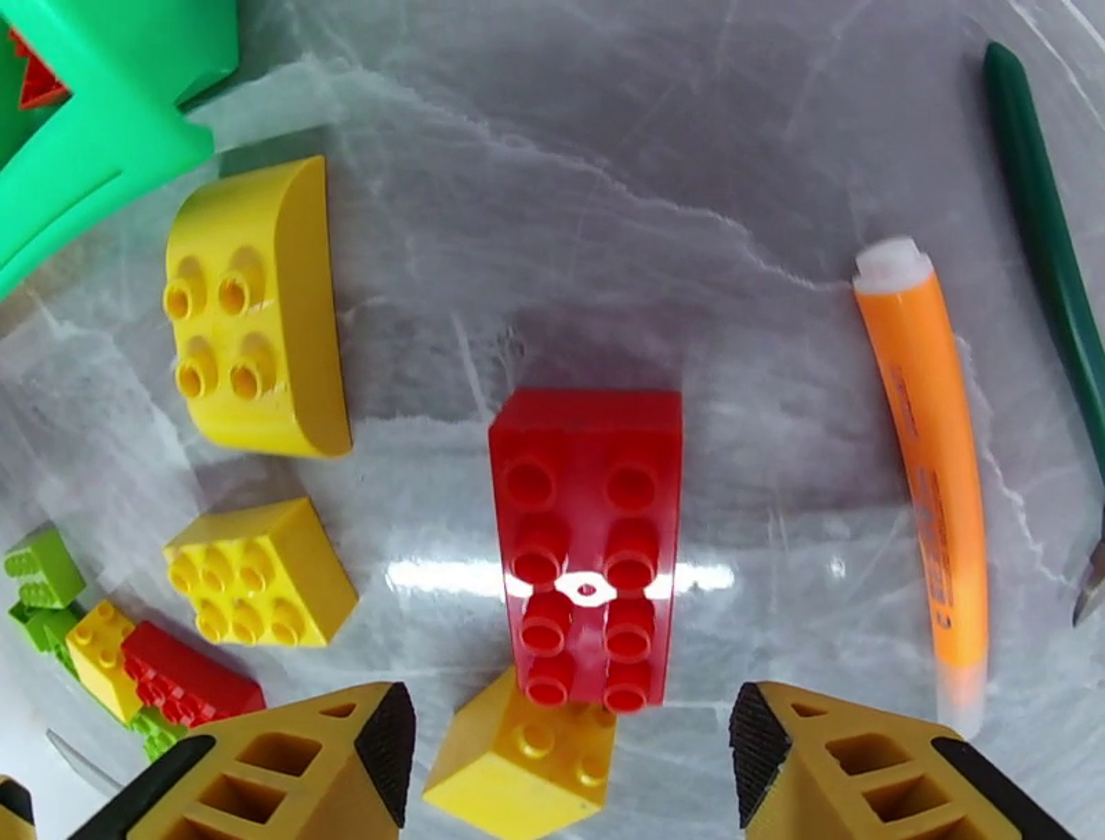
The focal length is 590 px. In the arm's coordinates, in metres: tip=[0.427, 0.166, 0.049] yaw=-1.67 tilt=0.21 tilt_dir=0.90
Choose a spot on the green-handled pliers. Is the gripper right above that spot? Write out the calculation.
Green-handled pliers: pixel (1038, 207)
Going straight down, the gripper lands at: (596, 648)
Error right in the picture ≈ 0.080 m
Error up in the picture ≈ 0.088 m
Picture right, in the arm's axes = (cos(yaw), sin(yaw)) = (cos(-1.67), sin(-1.67)) = (-0.099, -0.995)
Picture up, in the arm's axes = (-sin(yaw), cos(yaw)) = (0.995, -0.099)
Move = error right · picture right + error up · picture up = 0.080 · (-0.099, -0.995) + 0.088 · (0.995, -0.099) = (0.080, -0.088) m
Goal = tip + move = (0.427, 0.166) + (0.080, -0.088) = (0.507, 0.078) m
Length of the move = √(0.080² + (-0.088)²) = 0.119 m
Lined up (within 0.02 m)? 0.119 ≥ 0.02, so no
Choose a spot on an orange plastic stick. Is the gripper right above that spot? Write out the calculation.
Orange plastic stick: pixel (899, 296)
Going straight down, the gripper lands at: (596, 648)
Error right in the picture ≈ 0.047 m
Error up in the picture ≈ 0.068 m
Picture right, in the arm's axes = (cos(yaw), sin(yaw)) = (cos(-1.67), sin(-1.67)) = (-0.099, -0.995)
Picture up, in the arm's axes = (-sin(yaw), cos(yaw)) = (0.995, -0.099)
Move = error right · picture right + error up · picture up = 0.047 · (-0.099, -0.995) + 0.068 · (0.995, -0.099) = (0.063, -0.053) m
Goal = tip + move = (0.427, 0.166) + (0.063, -0.053) = (0.490, 0.113) m
Length of the move = √(0.063² + (-0.053)²) = 0.082 m
Lined up (within 0.02 m)? 0.082 ≥ 0.02, so no
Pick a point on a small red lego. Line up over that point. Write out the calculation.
Small red lego: pixel (584, 462)
Going straight down, the gripper lands at: (596, 648)
Error right in the picture ≈ -0.003 m
Error up in the picture ≈ 0.040 m
Picture right, in the arm's axes = (cos(yaw), sin(yaw)) = (cos(-1.67), sin(-1.67)) = (-0.099, -0.995)
Picture up, in the arm's axes = (-sin(yaw), cos(yaw)) = (0.995, -0.099)
Move = error right · picture right + error up · picture up = -0.003 · (-0.099, -0.995) + 0.040 · (0.995, -0.099) = (0.040, -0.001) m
Goal = tip + move = (0.427, 0.166) + (0.040, -0.001) = (0.467, 0.165) m
Length of the move = √(0.040² + (-0.001)²) = 0.040 m
Lined up before the move (within 0.02 m)? 0.040 ≥ 0.02, so no
